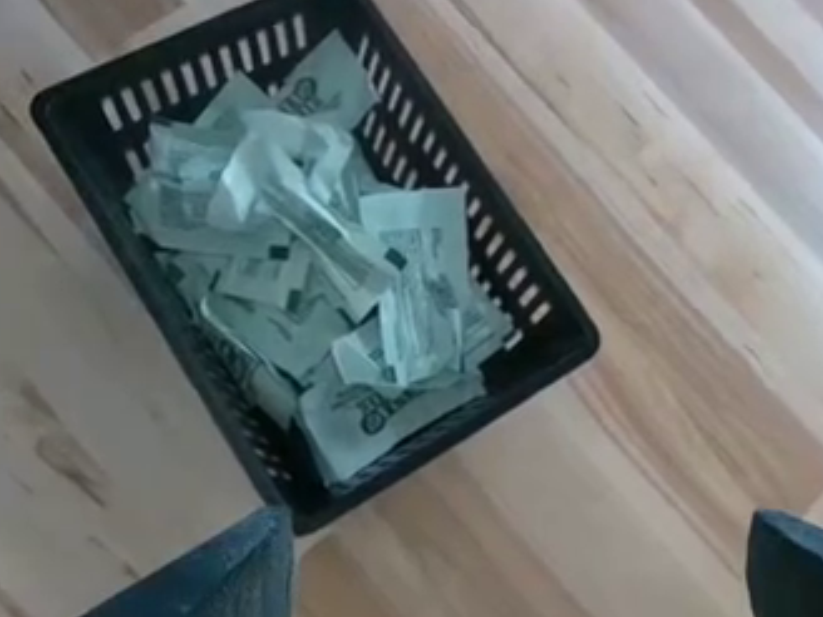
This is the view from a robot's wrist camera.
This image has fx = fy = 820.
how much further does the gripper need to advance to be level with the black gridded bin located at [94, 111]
17.0 cm
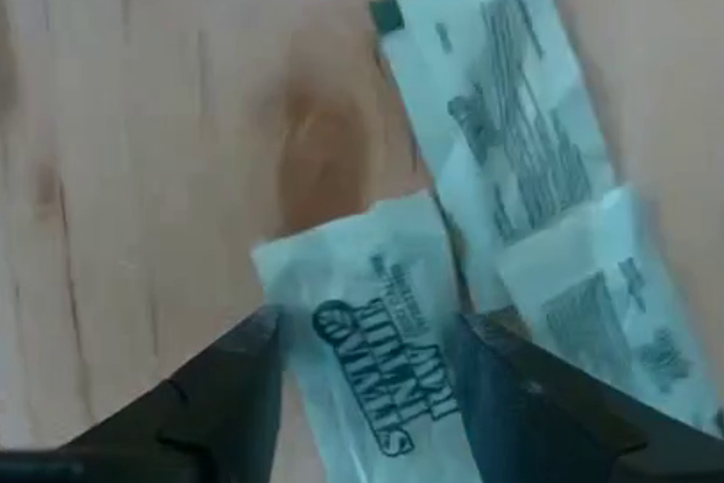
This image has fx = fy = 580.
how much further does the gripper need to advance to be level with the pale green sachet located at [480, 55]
1.5 cm
